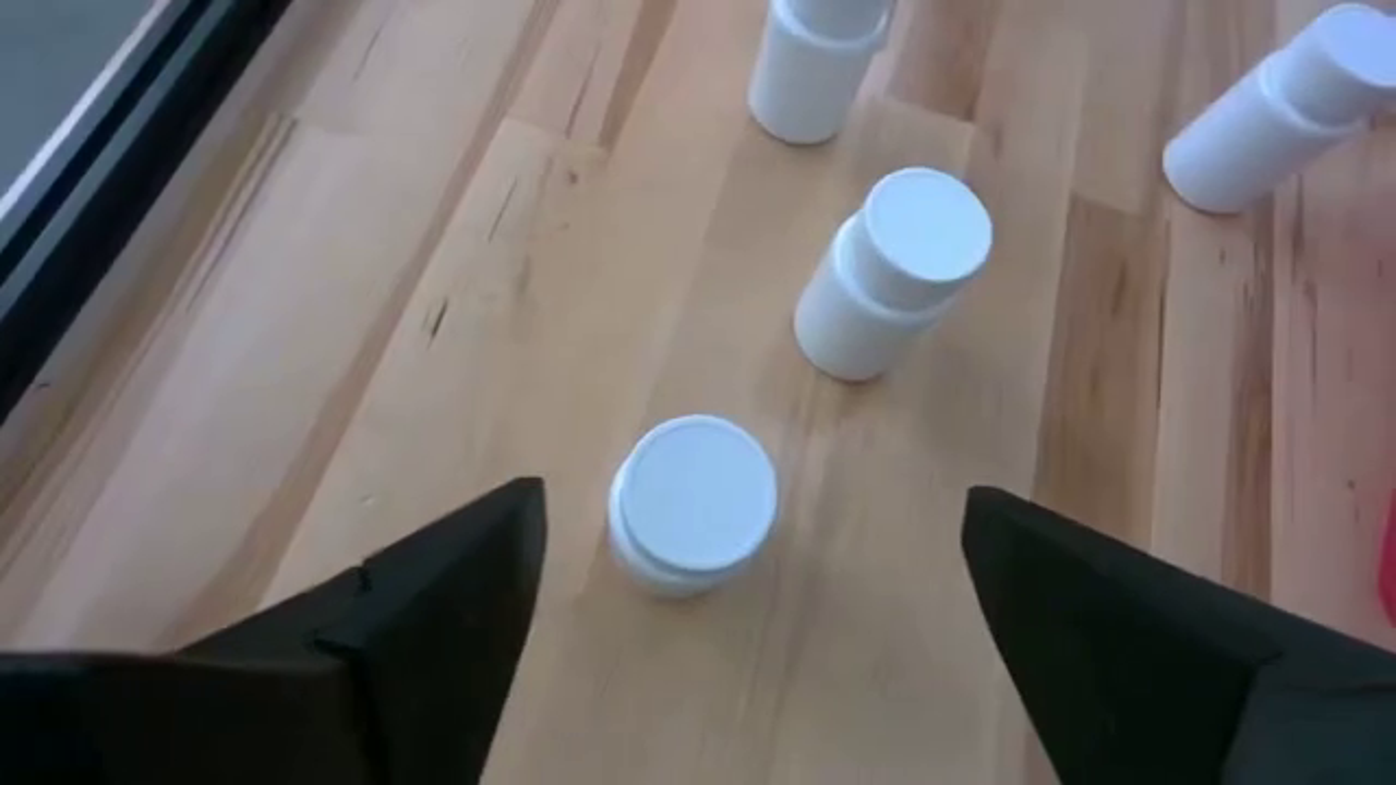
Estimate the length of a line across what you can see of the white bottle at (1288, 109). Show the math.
Actual size ≈ 3.8 cm
Edges: (1254, 66), (1320, 150)
Size in pixels = √((1320 − 1254)² + (150 − 66)²) = 107 px
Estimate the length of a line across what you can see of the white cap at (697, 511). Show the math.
Actual size ≈ 3.5 cm
Edges: (635, 449), (747, 562)
Size in pixels = √((747 − 635)² + (562 − 449)²) = 159 px
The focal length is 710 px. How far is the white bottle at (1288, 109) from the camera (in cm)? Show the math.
Distance = focal length × actual size / size in pixels = 710 × 3.8 / 107 = 25.2 cm
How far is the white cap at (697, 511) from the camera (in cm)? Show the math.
Distance = focal length × actual size / size in pixels = 710 × 3.5 / 159 = 15.6 cm
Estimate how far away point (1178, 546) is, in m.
0.24
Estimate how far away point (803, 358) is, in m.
0.25
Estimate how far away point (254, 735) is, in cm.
4.6
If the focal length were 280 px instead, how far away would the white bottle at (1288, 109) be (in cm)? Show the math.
Distance = focal length × actual size / size in pixels = 280 × 3.8 / 107 = 9.9 cm
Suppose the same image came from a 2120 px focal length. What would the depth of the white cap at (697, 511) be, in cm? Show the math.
Distance = focal length × actual size / size in pixels = 2120 × 3.5 / 159 = 46.7 cm
